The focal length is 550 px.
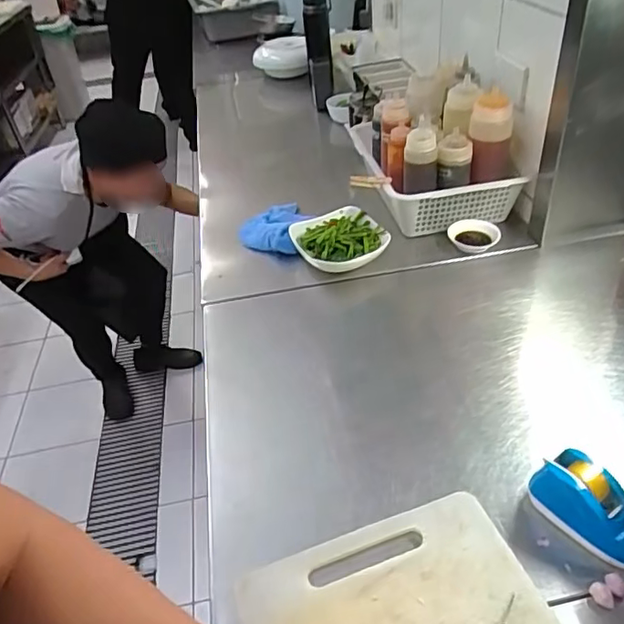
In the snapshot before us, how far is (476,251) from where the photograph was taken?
3.082 ft

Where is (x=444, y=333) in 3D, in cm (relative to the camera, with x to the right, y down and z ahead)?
(19.2, 3.1, 79.7)

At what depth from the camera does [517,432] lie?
65.4 centimetres

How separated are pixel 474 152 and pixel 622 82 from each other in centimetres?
24.0

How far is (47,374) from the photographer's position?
2070mm

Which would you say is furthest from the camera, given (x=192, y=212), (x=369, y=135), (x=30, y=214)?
(x=192, y=212)

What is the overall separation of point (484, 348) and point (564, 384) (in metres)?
0.11

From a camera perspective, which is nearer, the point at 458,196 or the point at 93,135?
the point at 458,196

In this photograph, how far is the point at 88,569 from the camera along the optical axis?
14.53 inches

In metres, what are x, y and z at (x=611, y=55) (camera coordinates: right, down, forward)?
(0.423, -0.363, 0.770)

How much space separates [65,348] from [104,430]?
41.7 cm

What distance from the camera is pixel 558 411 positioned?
66.5cm

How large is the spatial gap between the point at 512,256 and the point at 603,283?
0.15 m

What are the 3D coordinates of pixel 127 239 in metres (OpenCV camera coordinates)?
(-0.583, -0.229, 1.760)

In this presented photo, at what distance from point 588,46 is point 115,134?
98.7cm

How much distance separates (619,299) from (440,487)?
0.43 meters

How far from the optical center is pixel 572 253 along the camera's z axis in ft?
3.01

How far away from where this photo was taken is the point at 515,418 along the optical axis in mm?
669

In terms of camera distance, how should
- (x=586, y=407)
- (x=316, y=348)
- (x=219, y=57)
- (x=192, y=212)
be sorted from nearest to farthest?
(x=586, y=407), (x=316, y=348), (x=192, y=212), (x=219, y=57)

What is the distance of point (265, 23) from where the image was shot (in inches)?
76.94

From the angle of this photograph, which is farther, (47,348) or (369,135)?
(47,348)

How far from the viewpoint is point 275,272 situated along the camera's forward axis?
3.170 feet

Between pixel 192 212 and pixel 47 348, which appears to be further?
pixel 47 348
